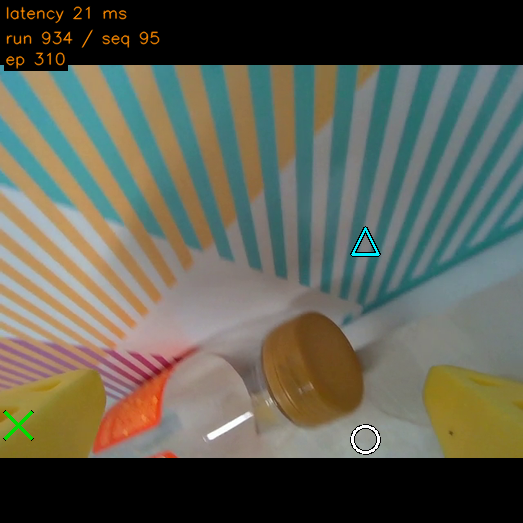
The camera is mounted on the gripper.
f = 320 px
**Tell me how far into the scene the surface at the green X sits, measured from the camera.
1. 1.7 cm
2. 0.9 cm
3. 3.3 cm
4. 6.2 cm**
4

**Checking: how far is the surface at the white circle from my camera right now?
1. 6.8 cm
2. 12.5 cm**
2

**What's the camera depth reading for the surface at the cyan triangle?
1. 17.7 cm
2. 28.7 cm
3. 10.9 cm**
3

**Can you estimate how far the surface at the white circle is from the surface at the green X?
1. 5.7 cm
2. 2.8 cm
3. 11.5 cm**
3

